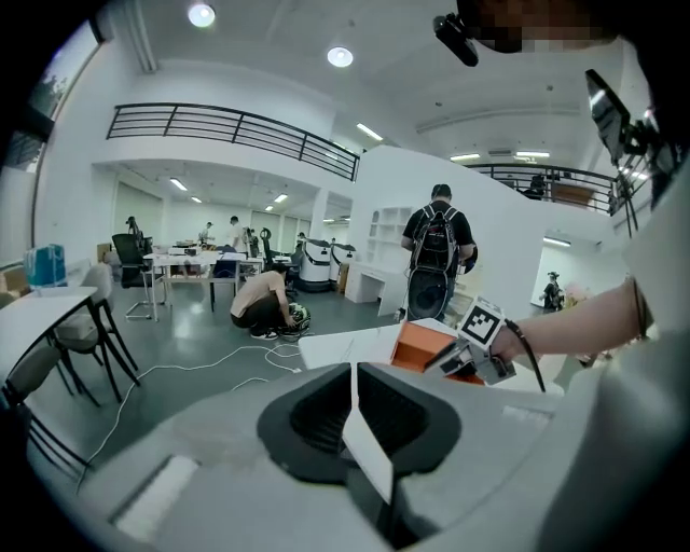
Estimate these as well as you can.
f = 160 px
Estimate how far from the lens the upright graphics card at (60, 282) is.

This photo doesn't show any upright graphics card.

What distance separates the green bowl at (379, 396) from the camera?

I don't see any green bowl in this image.

